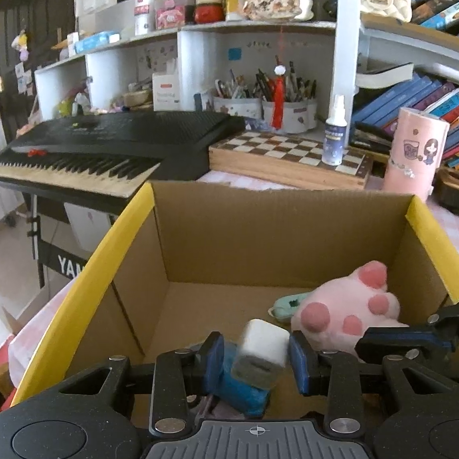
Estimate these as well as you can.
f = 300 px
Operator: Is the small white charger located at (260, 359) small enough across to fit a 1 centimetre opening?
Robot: No.
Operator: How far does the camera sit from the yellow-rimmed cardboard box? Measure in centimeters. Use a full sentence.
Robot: The estimated depth of the yellow-rimmed cardboard box from the camera is 28.5 centimetres.
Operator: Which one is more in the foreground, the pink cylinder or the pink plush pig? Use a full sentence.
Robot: In this photo, of the pink cylinder and the pink plush pig, the one closer to the camera is the pink plush pig.
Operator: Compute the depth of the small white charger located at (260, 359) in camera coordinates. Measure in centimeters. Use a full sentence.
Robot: The camera depth at the small white charger located at (260, 359) is 12.6 centimetres.
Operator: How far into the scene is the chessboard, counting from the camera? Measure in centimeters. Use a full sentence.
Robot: In camera coordinates, the chessboard has a depth of 46.5 centimetres.
